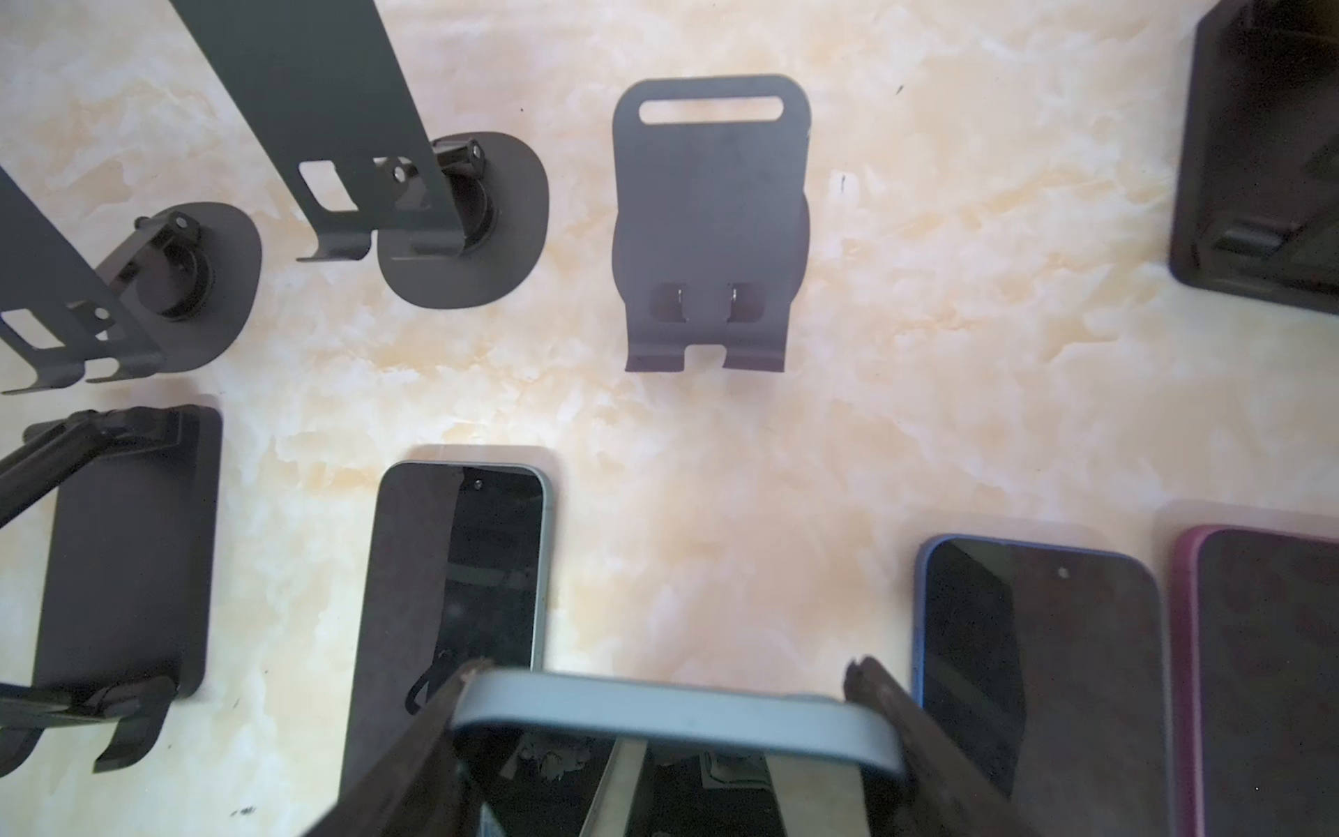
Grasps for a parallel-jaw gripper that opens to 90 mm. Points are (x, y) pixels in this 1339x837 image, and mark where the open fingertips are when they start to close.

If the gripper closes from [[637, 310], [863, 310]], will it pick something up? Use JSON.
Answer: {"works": false, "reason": "finger_hits_object"}

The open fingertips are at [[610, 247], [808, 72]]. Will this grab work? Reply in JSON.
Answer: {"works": false, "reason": "slips"}

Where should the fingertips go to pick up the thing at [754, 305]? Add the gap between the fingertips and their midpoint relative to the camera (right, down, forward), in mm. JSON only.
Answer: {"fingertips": [[593, 208], [832, 211]], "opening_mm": 79, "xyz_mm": [14, -65, 155]}

